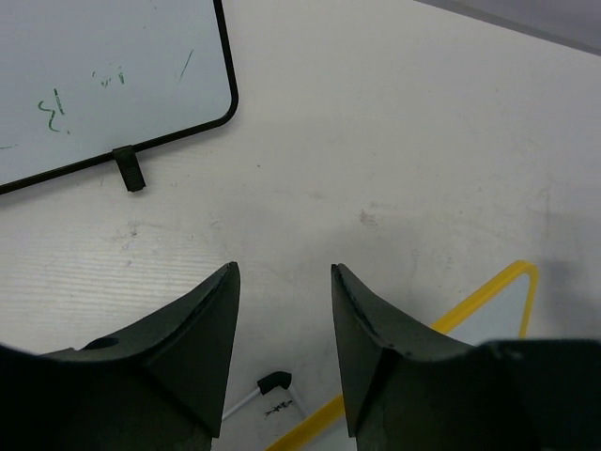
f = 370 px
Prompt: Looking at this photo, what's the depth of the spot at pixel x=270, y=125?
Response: 321 millimetres

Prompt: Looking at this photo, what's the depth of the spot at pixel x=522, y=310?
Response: 205 millimetres

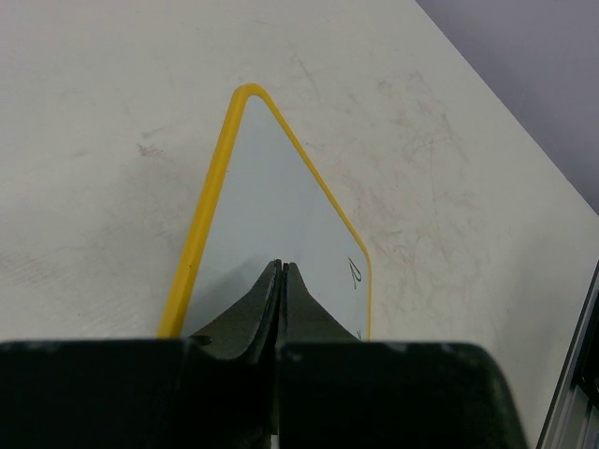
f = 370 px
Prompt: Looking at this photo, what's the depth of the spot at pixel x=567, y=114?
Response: 644 millimetres

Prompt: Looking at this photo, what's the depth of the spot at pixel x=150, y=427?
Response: 29 millimetres

